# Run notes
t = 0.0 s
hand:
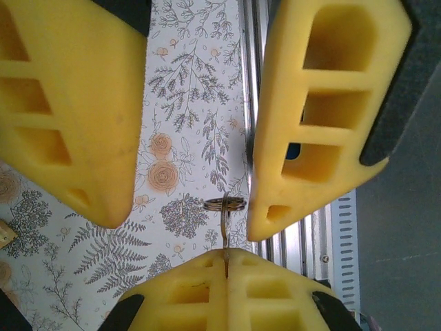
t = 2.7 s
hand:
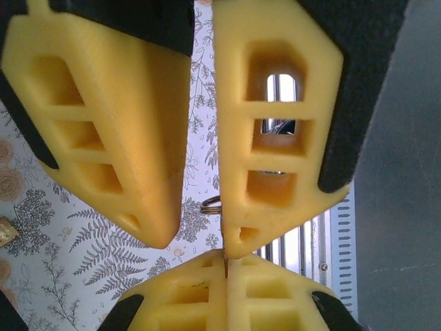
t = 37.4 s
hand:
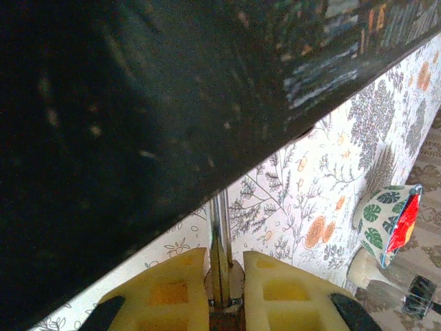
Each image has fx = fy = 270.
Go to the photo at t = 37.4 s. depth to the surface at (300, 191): 0.24 m
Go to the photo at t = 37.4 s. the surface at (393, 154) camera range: 0.43 m
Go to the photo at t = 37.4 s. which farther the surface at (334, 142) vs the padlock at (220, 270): the surface at (334, 142)
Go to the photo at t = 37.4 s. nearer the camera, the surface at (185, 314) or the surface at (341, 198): the surface at (185, 314)
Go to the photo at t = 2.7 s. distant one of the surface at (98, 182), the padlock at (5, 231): the padlock at (5, 231)
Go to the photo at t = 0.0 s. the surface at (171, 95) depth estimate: 0.35 m
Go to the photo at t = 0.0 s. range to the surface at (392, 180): 0.39 m
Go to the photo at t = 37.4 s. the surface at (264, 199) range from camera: 0.21 m
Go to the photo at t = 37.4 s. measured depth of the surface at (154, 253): 0.15 m
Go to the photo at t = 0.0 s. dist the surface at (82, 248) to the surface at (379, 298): 0.43 m
